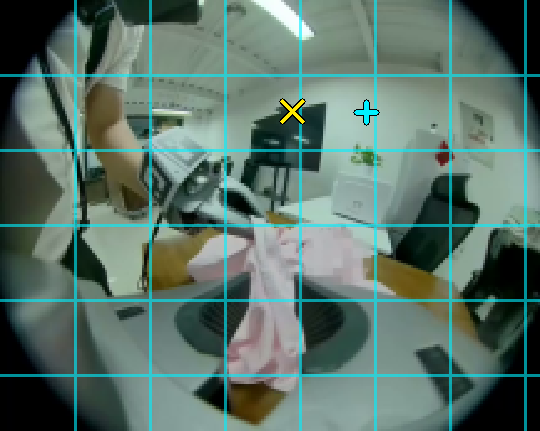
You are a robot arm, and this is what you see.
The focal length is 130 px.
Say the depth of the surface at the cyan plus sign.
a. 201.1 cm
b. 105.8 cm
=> b.
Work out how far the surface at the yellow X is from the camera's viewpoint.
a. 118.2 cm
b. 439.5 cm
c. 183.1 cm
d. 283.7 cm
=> a.
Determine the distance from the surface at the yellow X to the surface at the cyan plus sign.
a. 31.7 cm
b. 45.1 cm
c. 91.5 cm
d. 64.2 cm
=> c.
